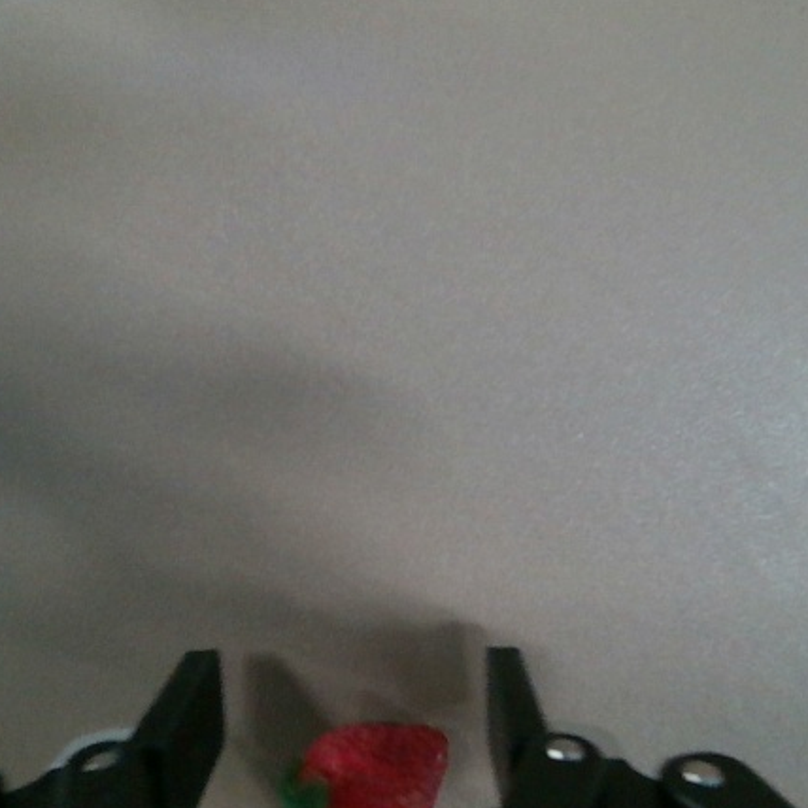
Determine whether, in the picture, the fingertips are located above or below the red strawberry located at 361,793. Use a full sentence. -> The fingertips appear above the red strawberry located at 361,793 in the picture.
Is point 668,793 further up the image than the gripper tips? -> No.
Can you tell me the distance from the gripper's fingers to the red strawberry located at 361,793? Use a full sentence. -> The gap from the gripper tips to the red strawberry located at 361,793 is around 0.9 inches.
